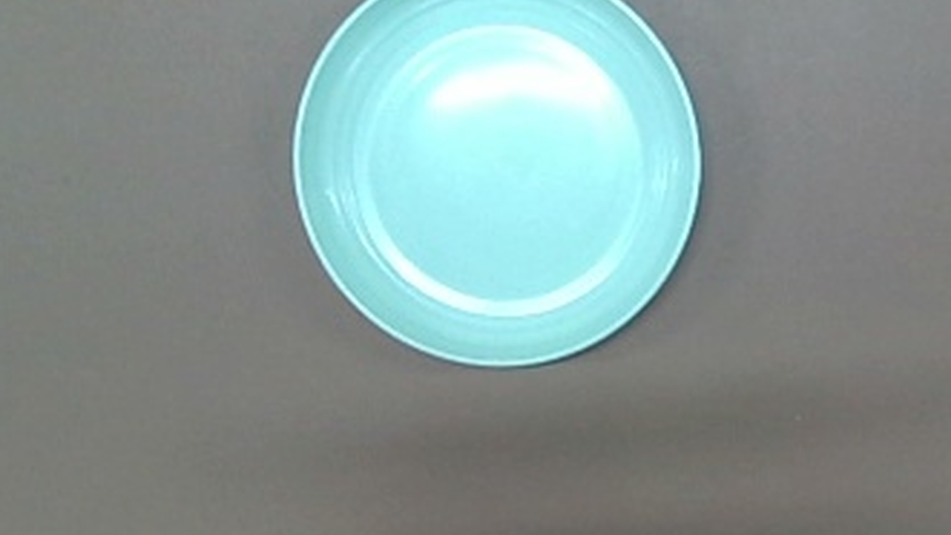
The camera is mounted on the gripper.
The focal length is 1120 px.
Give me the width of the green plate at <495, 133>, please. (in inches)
7.8 in

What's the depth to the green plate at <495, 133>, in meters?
0.556 m

